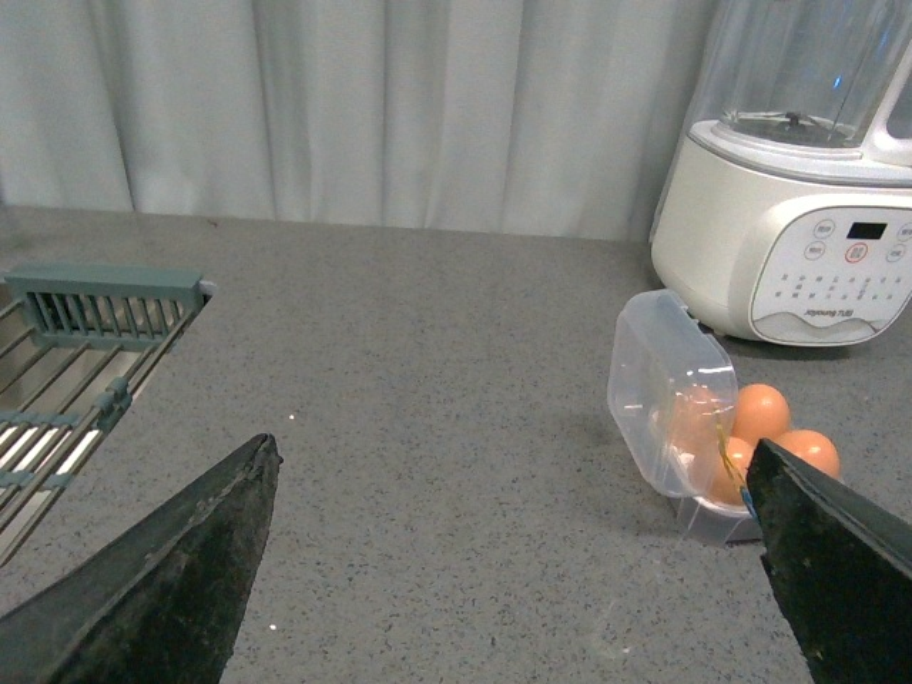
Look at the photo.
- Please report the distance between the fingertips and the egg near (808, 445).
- Approximately 31.0cm.
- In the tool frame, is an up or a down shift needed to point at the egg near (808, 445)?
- Down.
